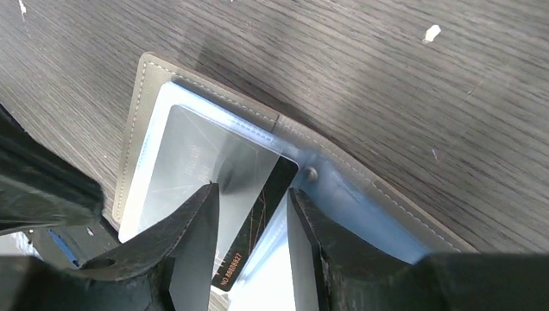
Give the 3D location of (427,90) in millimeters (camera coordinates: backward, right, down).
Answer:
(-120, 48, -21)

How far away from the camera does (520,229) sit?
0.114 m

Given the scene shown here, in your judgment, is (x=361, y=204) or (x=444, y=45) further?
(x=361, y=204)

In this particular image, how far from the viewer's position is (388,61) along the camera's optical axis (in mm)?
125

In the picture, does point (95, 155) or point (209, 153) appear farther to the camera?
point (95, 155)

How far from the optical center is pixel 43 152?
0.137 metres

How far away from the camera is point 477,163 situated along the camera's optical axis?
0.117 m

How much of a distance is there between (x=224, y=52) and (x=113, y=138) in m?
0.108

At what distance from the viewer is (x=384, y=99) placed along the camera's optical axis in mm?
128

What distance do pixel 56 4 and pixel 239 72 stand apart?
0.156m

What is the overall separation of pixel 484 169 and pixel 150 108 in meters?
0.122

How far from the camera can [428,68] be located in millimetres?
118

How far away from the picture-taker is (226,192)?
0.525 feet

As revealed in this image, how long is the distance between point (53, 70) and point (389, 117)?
234 mm

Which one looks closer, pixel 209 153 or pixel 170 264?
pixel 170 264

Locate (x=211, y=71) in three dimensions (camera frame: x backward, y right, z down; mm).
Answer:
(-169, -29, -38)

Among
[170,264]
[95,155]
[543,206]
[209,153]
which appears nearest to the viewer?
[170,264]

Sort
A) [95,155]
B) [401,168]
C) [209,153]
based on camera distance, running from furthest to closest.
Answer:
1. [95,155]
2. [209,153]
3. [401,168]

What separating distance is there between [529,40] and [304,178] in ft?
0.267

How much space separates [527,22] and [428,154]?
4.5cm

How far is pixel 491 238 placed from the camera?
119mm

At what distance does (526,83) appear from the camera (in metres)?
0.106

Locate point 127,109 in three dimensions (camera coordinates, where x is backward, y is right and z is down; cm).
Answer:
(-21.2, -8.5, -2.7)
